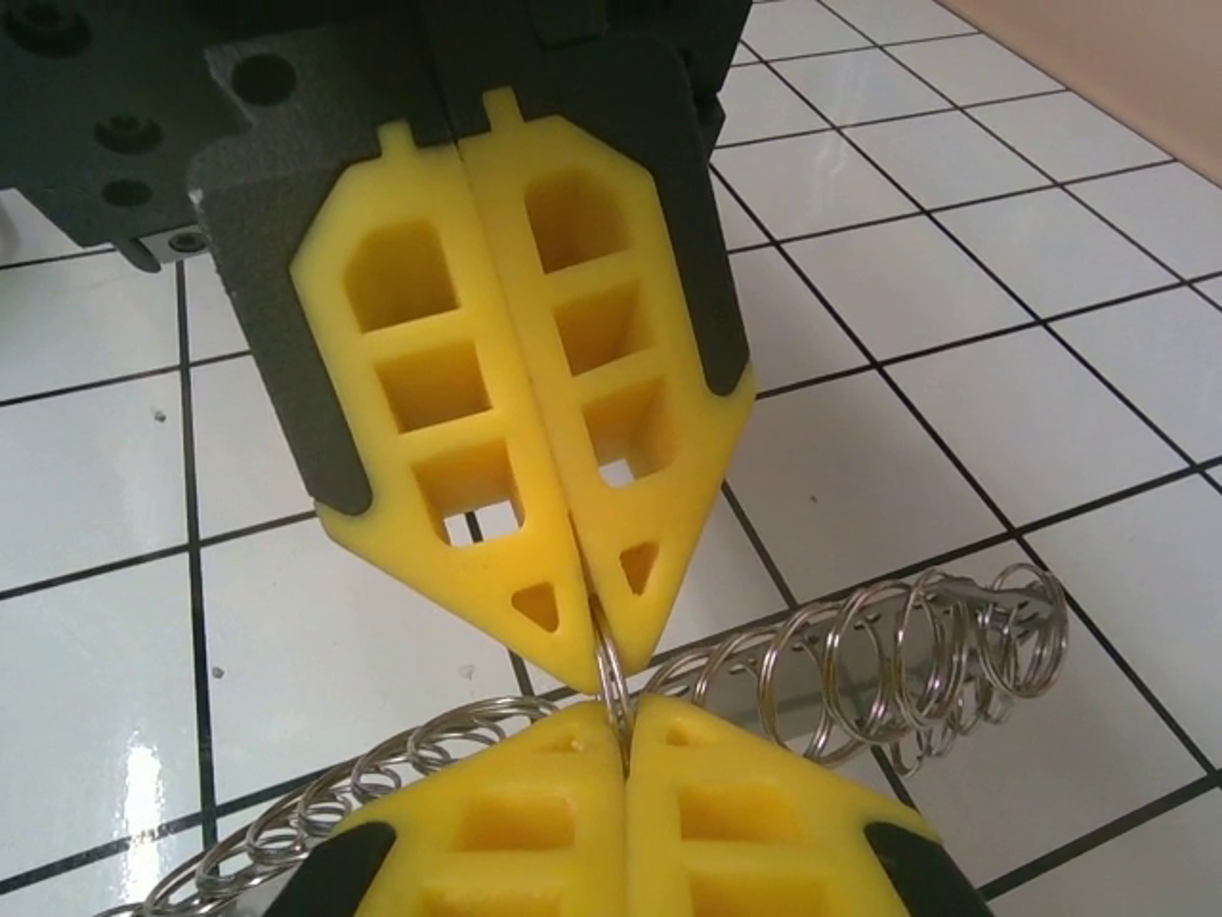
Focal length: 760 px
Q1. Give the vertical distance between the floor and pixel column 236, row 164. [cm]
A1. 20.2

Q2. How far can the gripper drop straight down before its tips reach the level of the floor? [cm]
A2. 15.0

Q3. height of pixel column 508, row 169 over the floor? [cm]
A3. 20.0

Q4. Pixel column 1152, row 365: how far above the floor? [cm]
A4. 0.0

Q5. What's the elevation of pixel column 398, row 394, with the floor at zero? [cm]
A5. 18.1

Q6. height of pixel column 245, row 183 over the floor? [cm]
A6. 20.1

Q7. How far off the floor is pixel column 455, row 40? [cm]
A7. 21.0

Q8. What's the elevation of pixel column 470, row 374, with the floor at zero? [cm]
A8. 18.2

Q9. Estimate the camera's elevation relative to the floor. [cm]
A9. 24.4

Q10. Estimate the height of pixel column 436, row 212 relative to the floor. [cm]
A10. 19.8

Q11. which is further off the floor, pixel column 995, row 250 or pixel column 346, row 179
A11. pixel column 346, row 179

